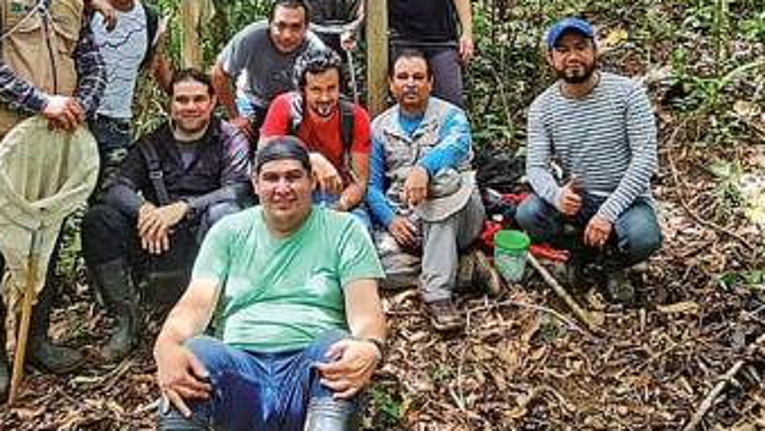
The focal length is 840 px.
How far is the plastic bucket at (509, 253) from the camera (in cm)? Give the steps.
Edges: (511, 229), (511, 284)
Physical size ≈ 29.3 cm
Size in pixels = 284 - 229 = 55 px
Depth = focal length × physical size / size in pixels = 840 × 29.3 / 55 = 447.5 cm
